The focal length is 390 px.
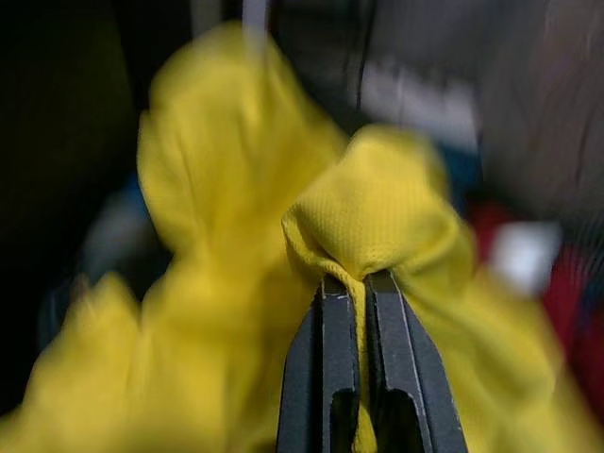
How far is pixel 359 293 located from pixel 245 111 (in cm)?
15.2

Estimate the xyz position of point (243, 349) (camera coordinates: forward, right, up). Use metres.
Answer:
(0.151, -0.024, -0.049)

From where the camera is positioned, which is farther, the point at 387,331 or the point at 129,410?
the point at 129,410

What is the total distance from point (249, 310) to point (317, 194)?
0.234 ft

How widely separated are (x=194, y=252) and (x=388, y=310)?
127mm

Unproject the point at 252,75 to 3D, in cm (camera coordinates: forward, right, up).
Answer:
(22.1, -3.0, 8.6)

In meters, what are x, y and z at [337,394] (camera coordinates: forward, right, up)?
(0.071, 0.006, -0.031)

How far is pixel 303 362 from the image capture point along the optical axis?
0.07m

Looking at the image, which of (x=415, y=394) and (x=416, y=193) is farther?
(x=416, y=193)

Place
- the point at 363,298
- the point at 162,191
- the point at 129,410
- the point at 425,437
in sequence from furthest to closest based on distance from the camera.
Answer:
the point at 162,191, the point at 129,410, the point at 363,298, the point at 425,437

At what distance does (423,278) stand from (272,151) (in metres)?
0.13

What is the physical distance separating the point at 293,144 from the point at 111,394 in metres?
0.14

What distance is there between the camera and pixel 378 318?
82 millimetres

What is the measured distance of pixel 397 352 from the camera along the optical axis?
0.07m

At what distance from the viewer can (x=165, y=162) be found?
0.20 metres

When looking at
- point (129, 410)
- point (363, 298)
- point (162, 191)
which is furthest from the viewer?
point (162, 191)

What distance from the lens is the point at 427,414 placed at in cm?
6.6

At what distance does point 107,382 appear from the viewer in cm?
14.9

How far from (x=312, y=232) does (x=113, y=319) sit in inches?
4.29

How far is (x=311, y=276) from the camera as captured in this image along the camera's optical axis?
10.8 cm

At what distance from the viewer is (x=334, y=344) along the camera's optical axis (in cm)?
7.7

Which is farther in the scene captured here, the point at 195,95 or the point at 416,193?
the point at 195,95

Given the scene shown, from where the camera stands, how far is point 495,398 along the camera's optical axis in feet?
0.39
